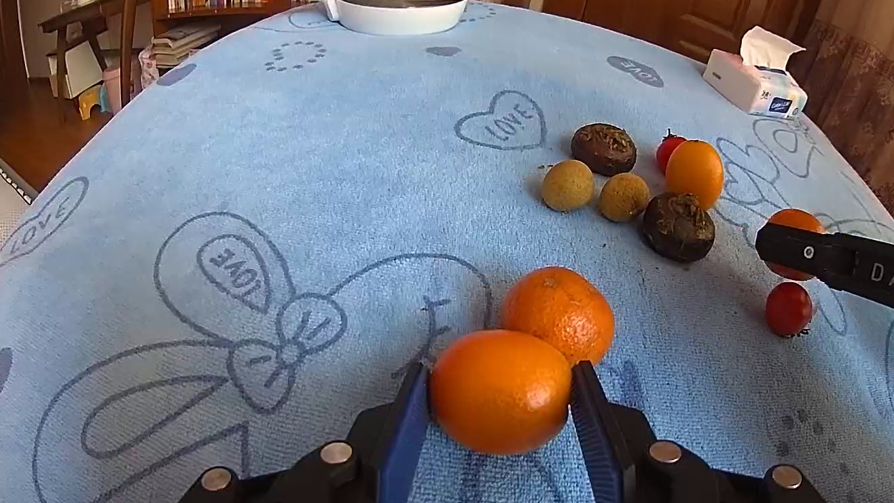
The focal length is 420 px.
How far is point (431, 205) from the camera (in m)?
0.198
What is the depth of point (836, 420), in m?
0.149
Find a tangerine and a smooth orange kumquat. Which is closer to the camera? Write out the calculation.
Tangerine: pixel (560, 315), depth: about 13.0 cm
Smooth orange kumquat: pixel (500, 392), depth: about 10.4 cm
Compare the depths: 10.4 < 13.0
Closer: smooth orange kumquat
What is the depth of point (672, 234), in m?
0.198
